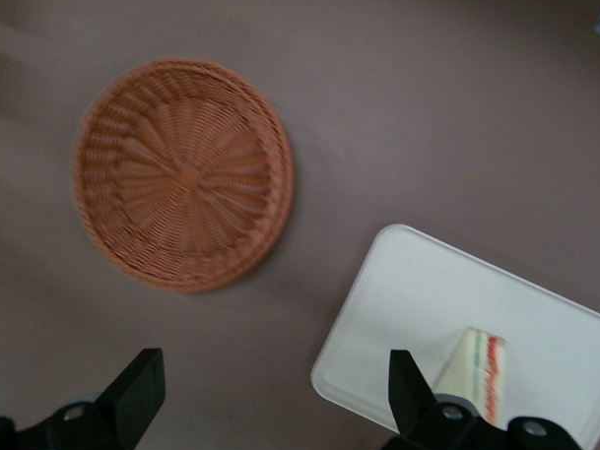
Query: What is the distance between the sandwich near (477,369) and the tray near (424,305), measured point to point?
a) 19 inches b) 9 inches c) 4 inches d) 41 inches
Result: c) 4 inches
Query: I need the actual distance from the basket near (182,185) to point (308,21), not the on-screen one.
a) 11 inches b) 5 inches
Result: a) 11 inches
Query: Estimate the distance that separates point (448,233) and point (469,116).
a) 3 inches b) 2 inches c) 6 inches
Result: c) 6 inches
